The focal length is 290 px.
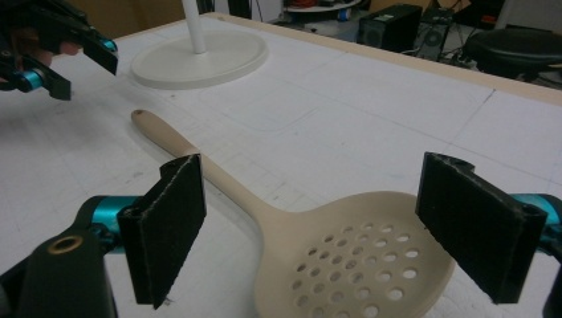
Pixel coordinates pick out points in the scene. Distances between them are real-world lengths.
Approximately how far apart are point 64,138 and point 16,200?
9.1cm

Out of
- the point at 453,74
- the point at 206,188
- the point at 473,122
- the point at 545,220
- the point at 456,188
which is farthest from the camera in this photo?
the point at 453,74

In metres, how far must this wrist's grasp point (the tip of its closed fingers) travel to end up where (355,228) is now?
0.079

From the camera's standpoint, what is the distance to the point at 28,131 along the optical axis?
0.323 meters

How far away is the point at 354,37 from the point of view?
2.330 m

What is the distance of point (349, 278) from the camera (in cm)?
14.6

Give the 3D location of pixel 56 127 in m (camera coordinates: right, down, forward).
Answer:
(-0.255, -0.035, 0.325)

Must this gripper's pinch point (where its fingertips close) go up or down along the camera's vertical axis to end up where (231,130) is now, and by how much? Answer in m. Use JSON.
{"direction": "up", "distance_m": 0.035}

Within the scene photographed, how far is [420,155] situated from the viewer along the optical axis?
247mm

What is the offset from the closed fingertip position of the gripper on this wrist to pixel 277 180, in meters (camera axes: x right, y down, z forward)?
(-0.011, 0.012, 0.123)

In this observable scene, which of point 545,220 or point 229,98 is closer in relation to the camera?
point 545,220

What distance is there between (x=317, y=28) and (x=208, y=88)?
2473 millimetres

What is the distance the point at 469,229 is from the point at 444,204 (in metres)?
0.011

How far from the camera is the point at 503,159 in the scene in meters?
0.236

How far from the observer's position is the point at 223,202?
222mm

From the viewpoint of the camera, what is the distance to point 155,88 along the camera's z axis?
0.384m

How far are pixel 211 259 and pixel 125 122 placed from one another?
0.711 ft

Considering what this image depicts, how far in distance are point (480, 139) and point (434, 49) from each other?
155.8 cm

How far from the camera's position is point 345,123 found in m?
0.292

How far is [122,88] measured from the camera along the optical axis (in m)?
0.395

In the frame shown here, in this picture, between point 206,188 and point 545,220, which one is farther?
point 206,188

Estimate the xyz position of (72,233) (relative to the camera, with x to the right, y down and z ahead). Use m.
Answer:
(-0.046, 0.017, 0.063)

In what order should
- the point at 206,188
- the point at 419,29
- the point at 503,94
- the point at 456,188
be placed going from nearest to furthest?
the point at 456,188 → the point at 206,188 → the point at 503,94 → the point at 419,29

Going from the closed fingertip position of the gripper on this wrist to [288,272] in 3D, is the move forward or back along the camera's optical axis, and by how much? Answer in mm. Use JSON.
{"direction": "forward", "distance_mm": 55}

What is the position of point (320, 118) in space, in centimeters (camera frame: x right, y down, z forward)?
(4.1, -4.2, 30.2)

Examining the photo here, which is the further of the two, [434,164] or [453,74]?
[453,74]

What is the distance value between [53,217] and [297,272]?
194mm
